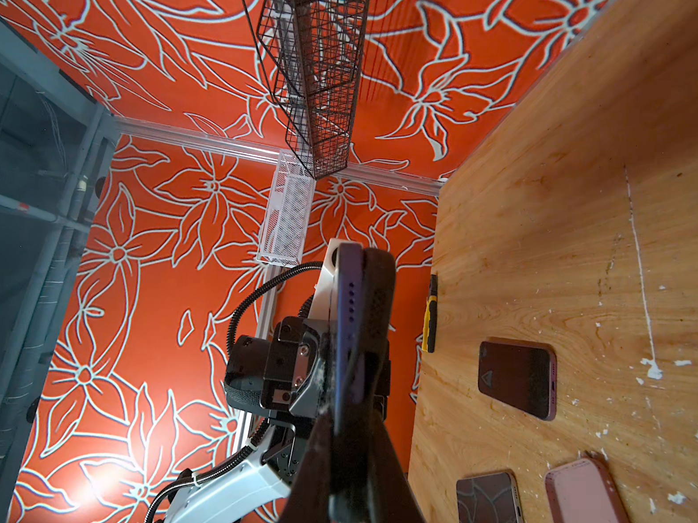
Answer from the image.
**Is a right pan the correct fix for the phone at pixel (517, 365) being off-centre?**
yes

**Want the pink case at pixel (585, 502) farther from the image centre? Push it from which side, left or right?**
left

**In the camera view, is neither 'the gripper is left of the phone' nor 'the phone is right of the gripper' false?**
yes

